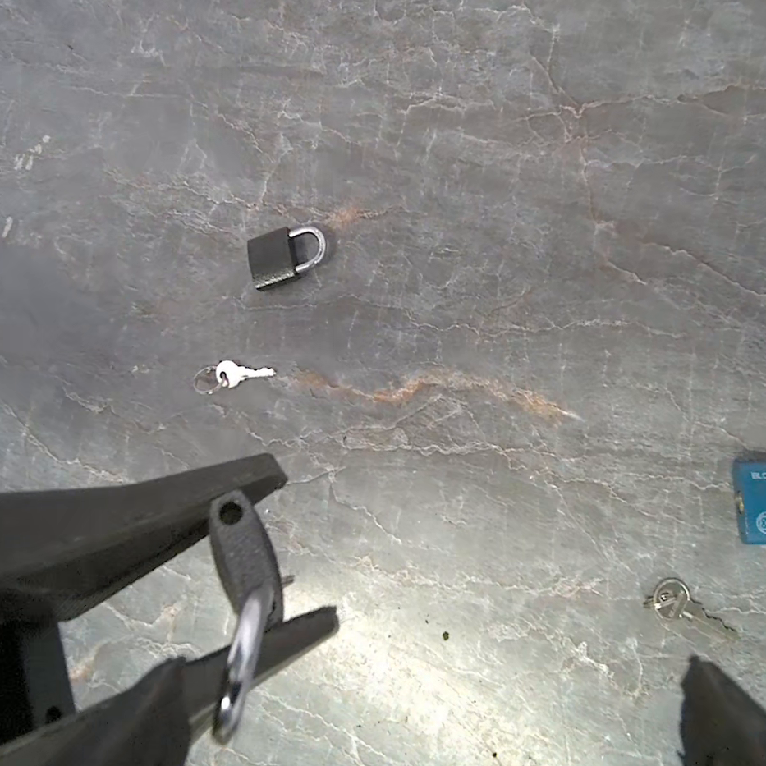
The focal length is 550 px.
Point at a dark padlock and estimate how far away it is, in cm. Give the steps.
Position in the image: (272, 262)
Endpoints: (249, 266), (325, 240)
Span in pixels = √((325 − 249)² + (266 − 240)²) = 80 px
True span ≈ 5.0 cm
Distance = focal length × true span ÷ span in pixels = 550 × 5.0 ÷ 80 = 34.4 cm
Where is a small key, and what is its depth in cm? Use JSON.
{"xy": [229, 371], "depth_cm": 35.6}
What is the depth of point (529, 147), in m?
0.331
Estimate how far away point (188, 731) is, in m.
0.108
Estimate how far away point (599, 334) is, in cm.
30.8
